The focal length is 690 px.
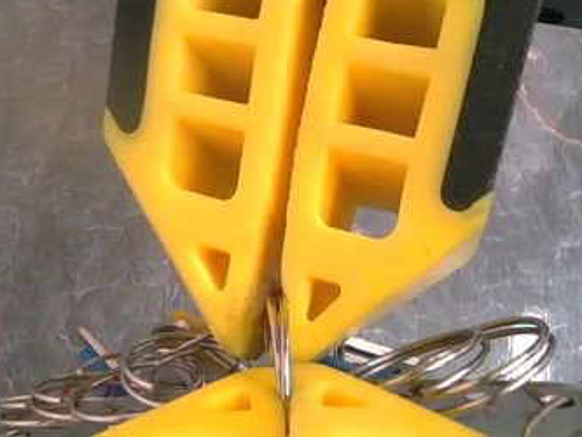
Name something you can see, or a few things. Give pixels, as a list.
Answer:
- keyring (282,339)

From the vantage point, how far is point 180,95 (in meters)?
0.094

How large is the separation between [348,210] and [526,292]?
18.6 centimetres

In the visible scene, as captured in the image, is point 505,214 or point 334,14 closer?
point 334,14

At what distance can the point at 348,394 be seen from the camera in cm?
8.5

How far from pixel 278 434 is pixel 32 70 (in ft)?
0.859

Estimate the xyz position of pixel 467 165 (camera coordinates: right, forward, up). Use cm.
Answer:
(2.2, 8.5, 0.7)

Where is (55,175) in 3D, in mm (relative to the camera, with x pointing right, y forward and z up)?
(-94, 271, 17)

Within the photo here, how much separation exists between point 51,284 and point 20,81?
3.84 inches

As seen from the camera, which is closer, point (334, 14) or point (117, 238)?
point (334, 14)

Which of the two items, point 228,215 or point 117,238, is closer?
point 228,215

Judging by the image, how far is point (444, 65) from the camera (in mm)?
83

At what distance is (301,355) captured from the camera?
0.095m

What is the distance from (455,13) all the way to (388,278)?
0.034 m

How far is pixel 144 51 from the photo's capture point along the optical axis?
3.72 inches

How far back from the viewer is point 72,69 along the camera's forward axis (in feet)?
0.977

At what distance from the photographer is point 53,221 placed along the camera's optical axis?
262mm

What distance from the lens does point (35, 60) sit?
0.297 metres
